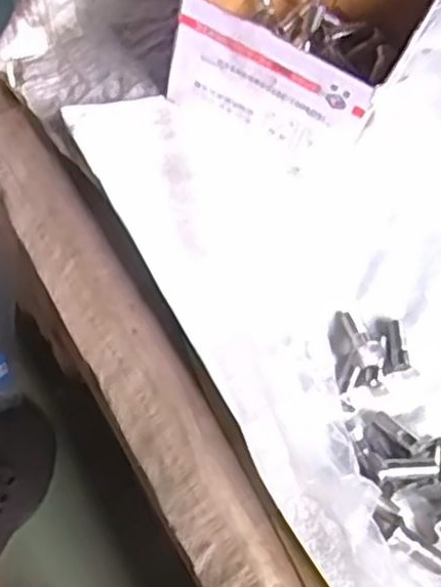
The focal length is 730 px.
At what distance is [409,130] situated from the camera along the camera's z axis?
511 mm

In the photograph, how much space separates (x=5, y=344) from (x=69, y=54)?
0.999 ft

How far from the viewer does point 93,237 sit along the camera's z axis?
47.9 cm

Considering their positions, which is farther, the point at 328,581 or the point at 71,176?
the point at 71,176

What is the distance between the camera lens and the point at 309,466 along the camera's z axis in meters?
0.37

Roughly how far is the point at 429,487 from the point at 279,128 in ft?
0.78

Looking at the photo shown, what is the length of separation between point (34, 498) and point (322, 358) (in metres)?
0.38

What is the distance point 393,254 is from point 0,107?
296 millimetres

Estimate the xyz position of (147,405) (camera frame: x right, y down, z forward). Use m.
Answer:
(-0.045, 0.069, 0.441)

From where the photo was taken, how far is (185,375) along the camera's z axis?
43.4cm

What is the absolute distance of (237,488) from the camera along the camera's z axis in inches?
16.11

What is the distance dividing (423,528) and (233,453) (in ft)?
0.37

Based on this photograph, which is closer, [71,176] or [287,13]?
[71,176]

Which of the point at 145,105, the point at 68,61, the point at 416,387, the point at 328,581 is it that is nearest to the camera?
the point at 328,581

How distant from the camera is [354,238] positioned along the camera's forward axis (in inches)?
18.68

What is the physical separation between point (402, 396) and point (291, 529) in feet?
0.35

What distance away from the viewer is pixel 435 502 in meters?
0.40

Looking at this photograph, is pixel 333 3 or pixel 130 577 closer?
pixel 333 3

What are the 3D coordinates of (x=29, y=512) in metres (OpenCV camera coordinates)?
(-0.185, 0.212, 0.678)

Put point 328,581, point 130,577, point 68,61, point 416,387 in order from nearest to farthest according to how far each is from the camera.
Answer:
point 328,581
point 416,387
point 68,61
point 130,577

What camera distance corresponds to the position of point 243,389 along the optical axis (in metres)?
0.41

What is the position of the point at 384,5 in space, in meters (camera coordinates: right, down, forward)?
(0.111, -0.196, 0.536)

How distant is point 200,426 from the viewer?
42.3 centimetres
